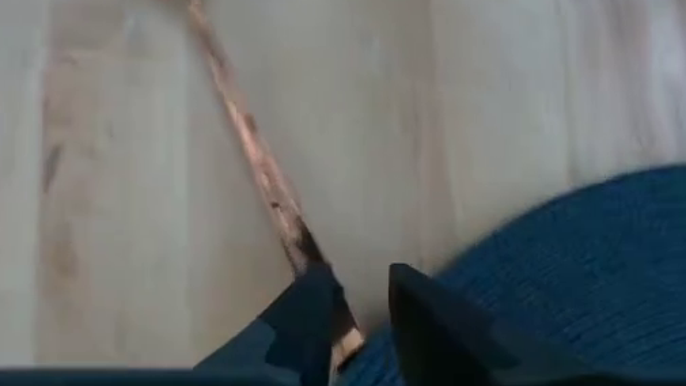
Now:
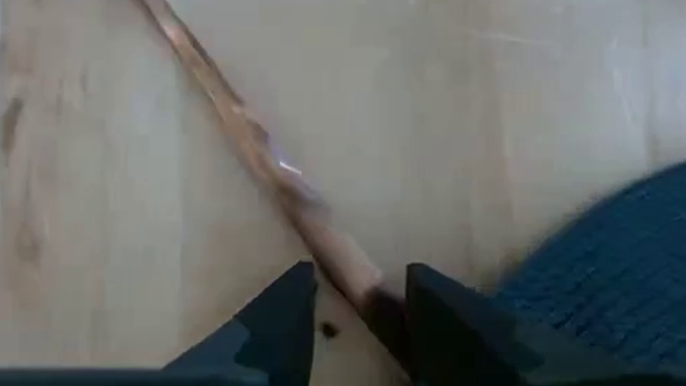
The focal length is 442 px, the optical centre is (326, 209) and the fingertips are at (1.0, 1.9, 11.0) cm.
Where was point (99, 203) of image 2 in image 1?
[123, 227]
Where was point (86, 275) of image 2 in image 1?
[113, 287]
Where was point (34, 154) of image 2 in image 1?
[71, 187]
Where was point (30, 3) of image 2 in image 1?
[71, 68]
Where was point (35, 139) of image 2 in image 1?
[73, 176]
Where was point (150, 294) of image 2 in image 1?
[164, 301]
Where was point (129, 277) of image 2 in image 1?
[148, 288]
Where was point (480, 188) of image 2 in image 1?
[428, 207]
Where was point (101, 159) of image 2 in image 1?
[125, 192]
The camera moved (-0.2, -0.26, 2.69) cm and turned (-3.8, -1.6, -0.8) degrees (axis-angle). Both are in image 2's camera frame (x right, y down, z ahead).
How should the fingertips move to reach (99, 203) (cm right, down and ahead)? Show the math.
Same point in image 1: (123, 227)
Lens distortion: small
With the camera's turn undone = (123, 227) rotated by (3.8, 1.6, 0.8) degrees = (138, 195)
Disparity in x = 138 − 99 = 39 px
Pixels from centre = 138 − 326 = -188 px
Depth = (focal length × move right − pixels from centre × move ahead) ÷ disparity = (442 × (-0.2) − (-188) × 2.69) ÷ 39 = (-88.4 − (-505.72)) ÷ 39 = 417.32 ÷ 39 = 10.7 cm
Right of the camera = (x − centre x) × depth ÷ focal length = (99 − 326) × 10.7 ÷ 442 = -5.5 cm
Down from the camera = (y − centre y) × depth ÷ focal length = (203 − 209) × 10.7 ÷ 442 = -0.1 cm
From the fingertips = (right, down, depth) − fingertips = (-5.5, -0.1, 10.7) − (1.0, 1.9, 11.0) = (-6.5, -2.0, -0.3) cm
Would the fingertips close on that exact spot? no
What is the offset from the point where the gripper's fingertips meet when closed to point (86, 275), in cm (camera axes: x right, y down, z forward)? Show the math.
Same point in image 1: (113, 287)
Lens distortion: small
With the camera's turn undone = (113, 287) rotated by (3.8, 1.6, 0.8) degrees = (129, 253)
Disparity in x = 129 − 86 = 43 px
Pixels from centre = 129 − 326 = -197 px
Depth = (focal length × move right − pixels from centre × move ahead) ÷ disparity = (442 × (-0.2) − (-197) × 2.69) ÷ 43 = (-88.4 − (-529.93)) ÷ 43 = 441.53 ÷ 43 = 10.3 cm
Right of the camera = (x − centre x) × depth ÷ focal length = (86 − 326) × 10.3 ÷ 442 = -5.6 cm
Down from the camera = (y − centre y) × depth ÷ focal length = (275 − 209) × 10.3 ÷ 442 = 1.5 cm
From the fingertips = (right, down, depth) − fingertips = (-5.6, 1.5, 10.3) − (1.0, 1.9, 11.0) = (-6.6, -0.4, -0.7) cm
Would the fingertips close on that exact spot? no
